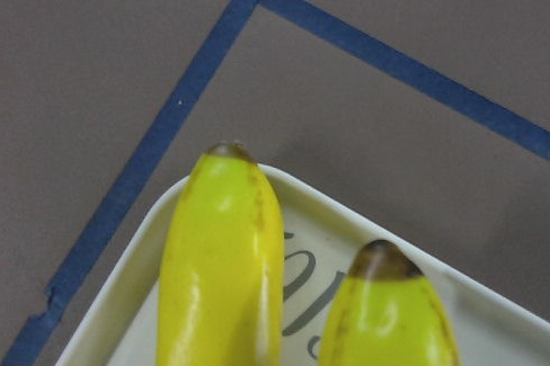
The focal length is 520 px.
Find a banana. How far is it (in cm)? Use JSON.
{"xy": [222, 261], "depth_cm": 14.5}
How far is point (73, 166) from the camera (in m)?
0.19
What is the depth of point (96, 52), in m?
0.20
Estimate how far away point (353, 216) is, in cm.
17.8
